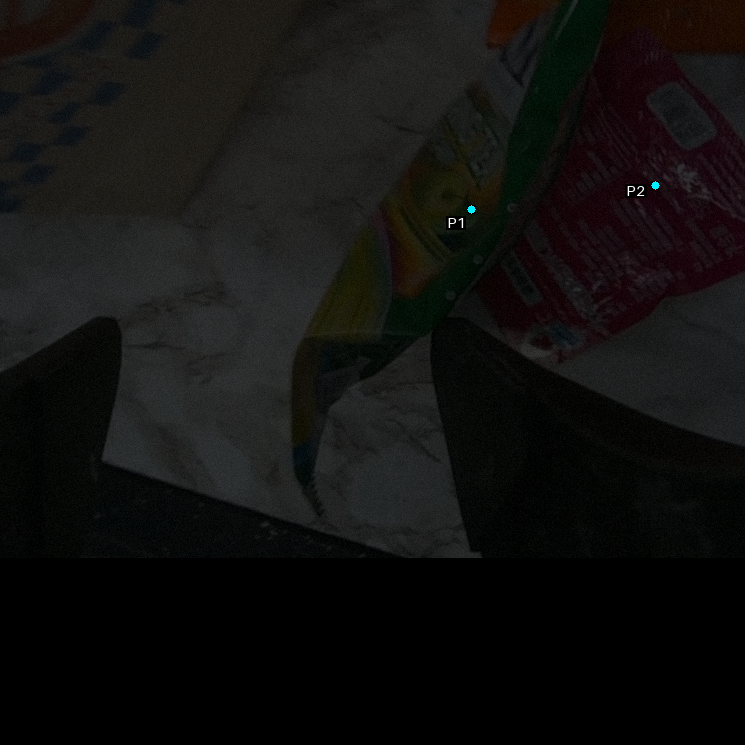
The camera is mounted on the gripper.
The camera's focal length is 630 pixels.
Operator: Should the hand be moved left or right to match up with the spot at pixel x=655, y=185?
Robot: Right
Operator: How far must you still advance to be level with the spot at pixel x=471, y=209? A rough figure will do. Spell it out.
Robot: Two centimetres
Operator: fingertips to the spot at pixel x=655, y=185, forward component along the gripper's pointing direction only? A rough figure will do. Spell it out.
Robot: Seven centimetres
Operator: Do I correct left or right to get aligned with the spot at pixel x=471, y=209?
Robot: Right
